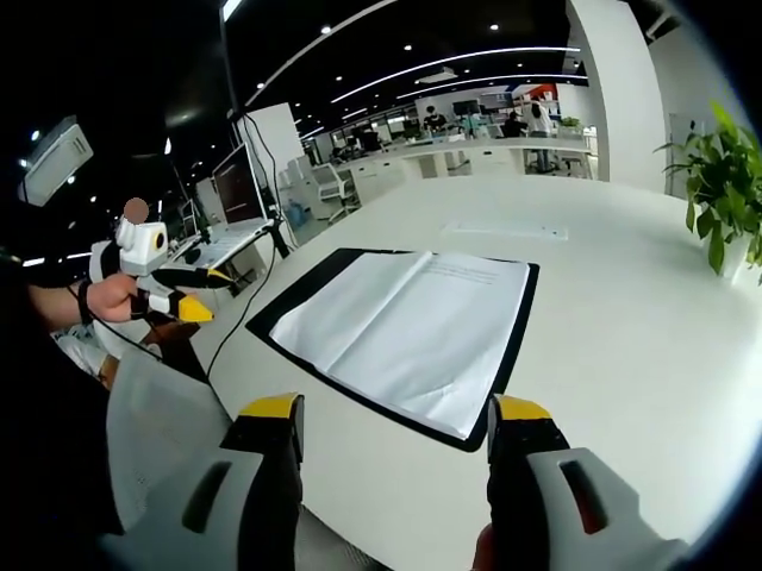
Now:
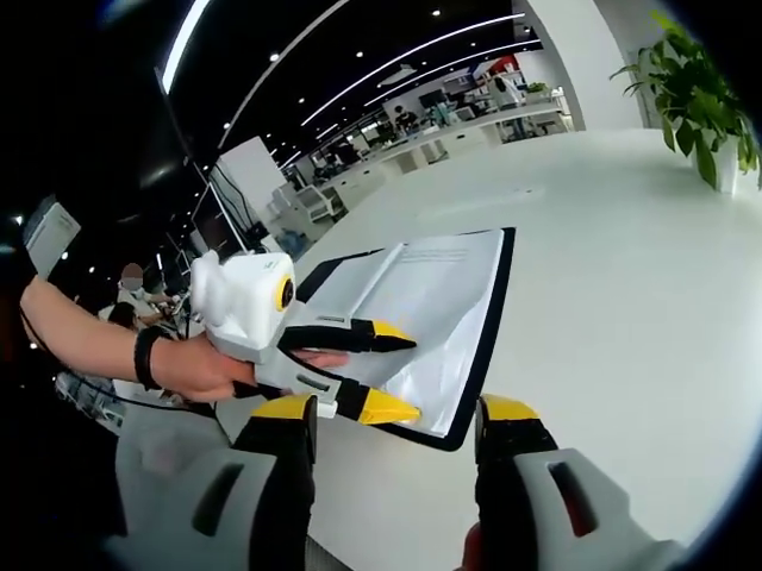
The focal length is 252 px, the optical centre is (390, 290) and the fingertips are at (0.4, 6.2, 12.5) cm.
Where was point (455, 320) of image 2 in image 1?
[481, 341]
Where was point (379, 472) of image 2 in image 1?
[391, 459]
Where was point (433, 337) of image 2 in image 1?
[461, 352]
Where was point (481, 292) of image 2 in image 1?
[505, 321]
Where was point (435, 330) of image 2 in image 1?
[462, 346]
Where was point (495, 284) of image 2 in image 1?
[518, 318]
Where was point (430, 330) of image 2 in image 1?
[457, 345]
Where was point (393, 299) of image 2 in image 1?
[422, 306]
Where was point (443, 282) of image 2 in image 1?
[472, 301]
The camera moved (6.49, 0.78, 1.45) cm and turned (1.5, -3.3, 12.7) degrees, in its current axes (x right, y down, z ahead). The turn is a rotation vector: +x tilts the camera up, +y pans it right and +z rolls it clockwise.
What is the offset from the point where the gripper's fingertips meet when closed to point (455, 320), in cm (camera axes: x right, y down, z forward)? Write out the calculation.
In image 1: (481, 341)
Lens distortion: too large to triangulate
Estimated depth ≈ 25.3 cm
Right of the camera ≈ 6.7 cm
Down from the camera ≈ 3.1 cm
Offset = (right, down, depth) - fingertips = (6.7, 3.1, 25.3) - (0.4, 6.2, 12.5) = (6.3, -3.1, 12.8) cm
Is that point where the fingertips would close? no
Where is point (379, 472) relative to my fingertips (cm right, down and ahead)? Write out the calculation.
In image 1: (391, 459)
Lens distortion: too large to triangulate
Estimated depth ≈ 16.8 cm
Right of the camera ≈ -1.0 cm
Down from the camera ≈ 15.1 cm
Offset = (right, down, depth) - fingertips = (-1.0, 15.1, 16.8) - (0.4, 6.2, 12.5) = (-1.4, 8.9, 4.3) cm
Is that point where the fingertips would close? no
